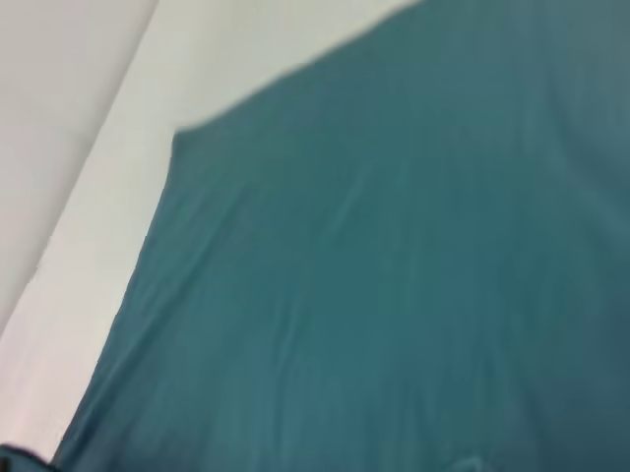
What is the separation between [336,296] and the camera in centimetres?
41.5

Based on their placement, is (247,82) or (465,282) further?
(247,82)

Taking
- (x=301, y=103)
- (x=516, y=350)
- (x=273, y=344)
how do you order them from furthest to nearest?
(x=301, y=103) > (x=273, y=344) > (x=516, y=350)

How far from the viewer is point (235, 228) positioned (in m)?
0.545

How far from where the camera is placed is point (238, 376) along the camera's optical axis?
443 millimetres

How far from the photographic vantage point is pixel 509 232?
34.5 centimetres

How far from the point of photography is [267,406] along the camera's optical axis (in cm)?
40.8

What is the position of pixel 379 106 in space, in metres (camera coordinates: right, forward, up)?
(0.047, 0.487, 0.107)

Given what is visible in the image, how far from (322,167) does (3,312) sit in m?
0.572

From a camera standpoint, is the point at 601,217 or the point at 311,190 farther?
the point at 311,190

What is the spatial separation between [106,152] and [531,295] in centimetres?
73.1

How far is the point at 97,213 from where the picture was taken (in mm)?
796

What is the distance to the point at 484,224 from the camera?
14.14 inches

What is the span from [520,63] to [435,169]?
9.0 centimetres

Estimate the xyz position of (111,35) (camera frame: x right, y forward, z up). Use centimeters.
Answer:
(-35.0, 100.6, 33.9)

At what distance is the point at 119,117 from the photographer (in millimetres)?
925

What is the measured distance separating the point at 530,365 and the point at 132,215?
1.776ft
